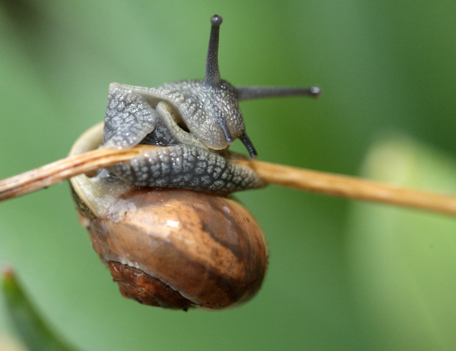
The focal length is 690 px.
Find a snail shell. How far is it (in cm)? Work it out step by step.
Location: (170, 241)
Edge pixels: (72, 192), (260, 286)
Size in the image = sqrt((260 - 72)^2 + (286 - 192)^2) = 210 px
Physical size: about 1.9 cm
Depth = focal length * physical size / size in the image = 690 * 1.9 / 210 = 6.2 cm
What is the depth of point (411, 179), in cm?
6.9
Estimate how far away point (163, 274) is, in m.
0.06
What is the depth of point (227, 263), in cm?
6.1
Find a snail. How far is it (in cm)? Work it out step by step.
Location: (177, 192)
Edge pixels: (174, 307), (211, 17)
Size in the image = sqrt((211 - 174)^2 + (307 - 17)^2) = 292 px
Physical size: about 2.6 cm
Depth = focal length * physical size / size in the image = 690 * 2.6 / 292 = 6.1 cm
